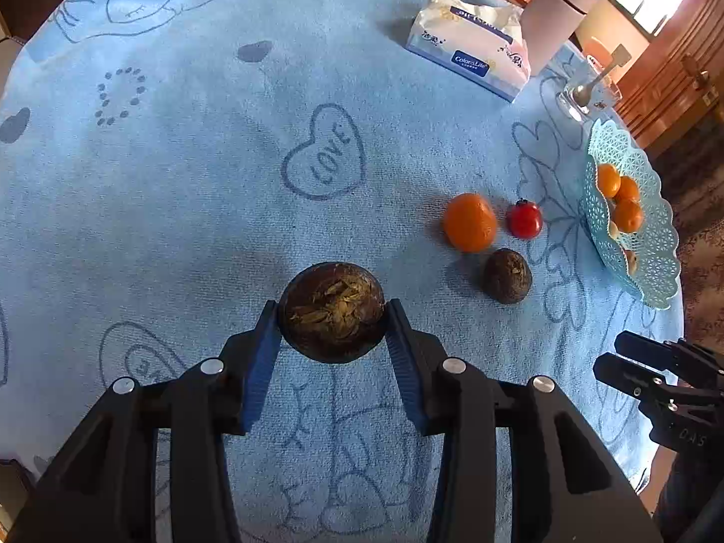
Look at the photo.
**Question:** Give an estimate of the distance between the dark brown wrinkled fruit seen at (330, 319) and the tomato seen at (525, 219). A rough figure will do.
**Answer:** 179 mm

